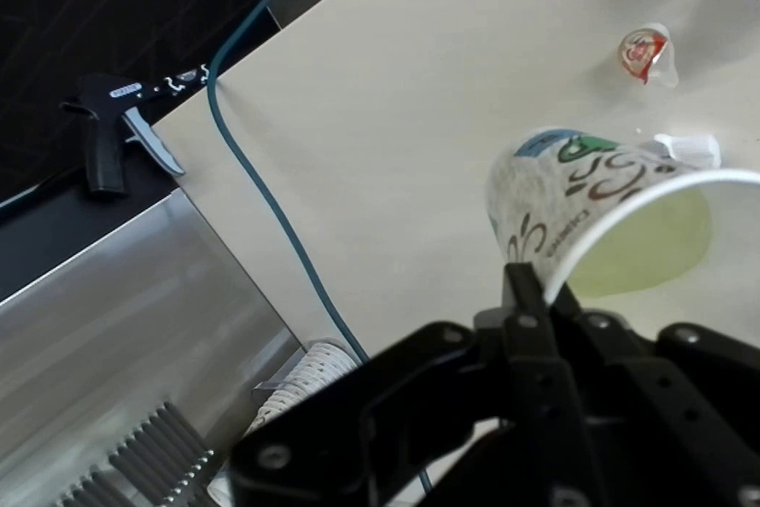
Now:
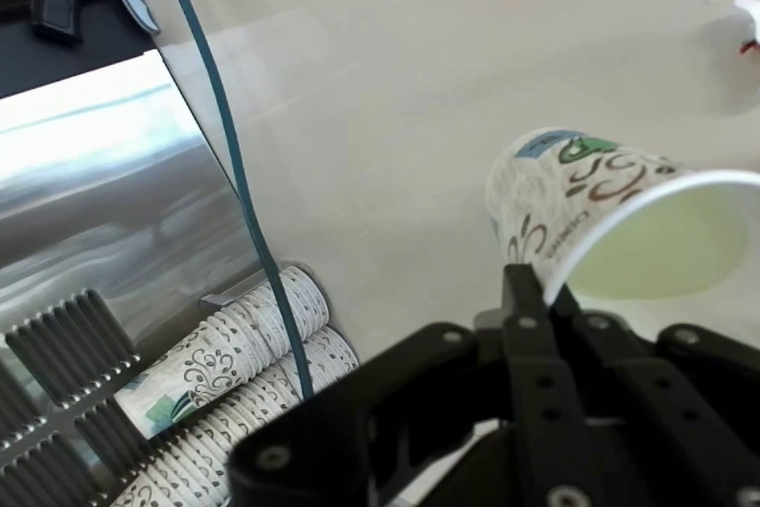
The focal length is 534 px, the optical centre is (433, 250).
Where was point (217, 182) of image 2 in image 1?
[246, 286]
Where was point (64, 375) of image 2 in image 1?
[157, 481]
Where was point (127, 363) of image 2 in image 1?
[205, 459]
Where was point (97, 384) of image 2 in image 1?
[184, 483]
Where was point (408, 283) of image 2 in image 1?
hidden
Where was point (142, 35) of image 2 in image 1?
[167, 179]
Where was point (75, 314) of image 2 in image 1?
[158, 425]
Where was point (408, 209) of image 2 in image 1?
[435, 279]
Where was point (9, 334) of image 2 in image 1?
[112, 456]
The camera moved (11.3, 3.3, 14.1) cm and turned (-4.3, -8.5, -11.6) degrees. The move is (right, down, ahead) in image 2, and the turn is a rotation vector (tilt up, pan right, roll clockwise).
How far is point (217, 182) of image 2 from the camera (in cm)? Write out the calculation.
Match in image 1: (246, 286)
Lens distortion: small
Without the rotation = (246, 286) rotated by (4.3, 8.5, 11.6) degrees = (331, 216)
Disparity in x = 331 - 217 = 114 px
Pixels from centre = 331 - 433 = -102 px
Depth = (focal length × move right - pixels from centre × move ahead) / disparity = (534 × 11.3 - (-102) × 14.1) / 114 = (6034.2 - (-1438.2)) / 114 = 7472.4 / 114 = 65.5 cm
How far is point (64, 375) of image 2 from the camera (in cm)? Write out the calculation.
Match in image 1: (157, 481)
Lens distortion: small
Without the rotation = (157, 481) rotated by (4.3, 8.5, 11.6) degrees = (223, 375)
Disparity in x = 223 - 64 = 159 px
Pixels from centre = 223 - 433 = -210 px
Depth = (focal length × move right - pixels from centre × move ahead) / disparity = (534 × 11.3 - (-210) × 14.1) / 159 = (6034.2 - (-2961)) / 159 = 8995.2 / 159 = 56.6 cm
